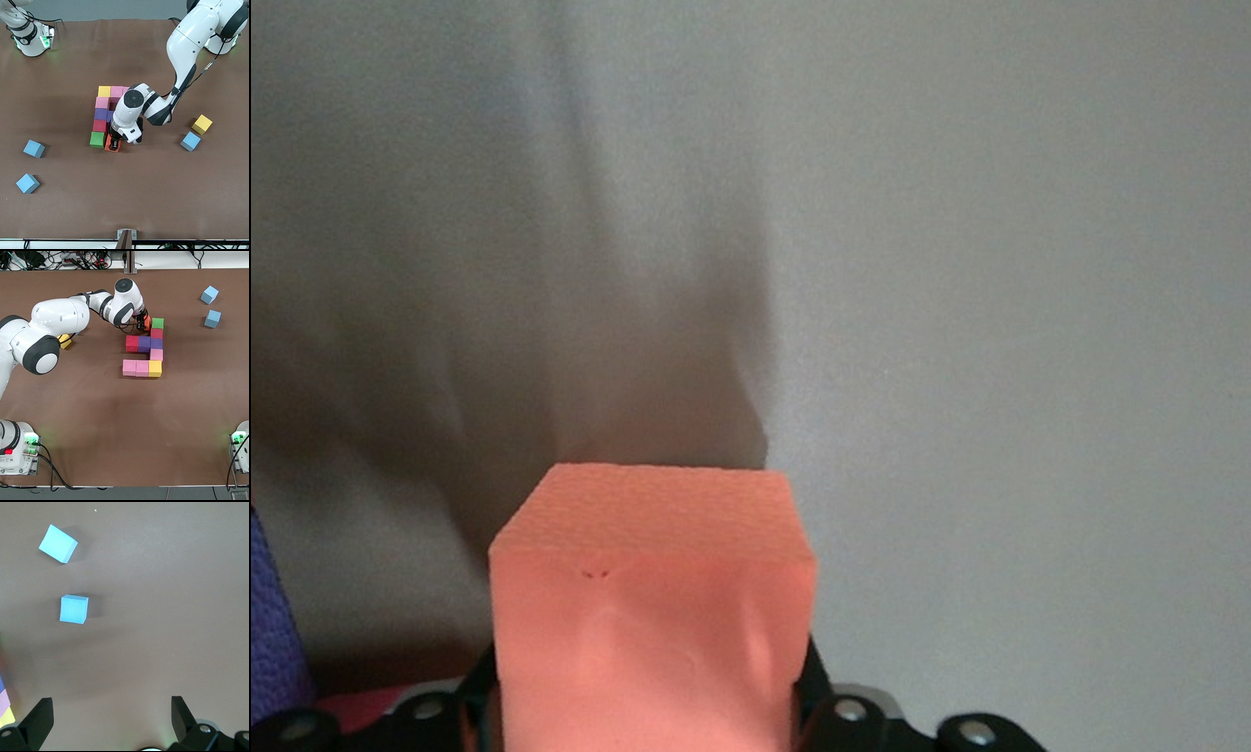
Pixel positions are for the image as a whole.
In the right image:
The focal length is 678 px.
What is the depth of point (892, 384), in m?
0.179
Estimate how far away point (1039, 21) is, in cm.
14.9
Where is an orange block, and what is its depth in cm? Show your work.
Position in the image: (651, 601)
Opposite edges: (497, 644), (805, 644)
Size in the image = 805 - 497 = 308 px
Physical size ~ 5.6 cm
Depth = focal length * physical size / size in the image = 678 * 5.6 / 308 = 12.3 cm
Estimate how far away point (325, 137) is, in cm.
13.3
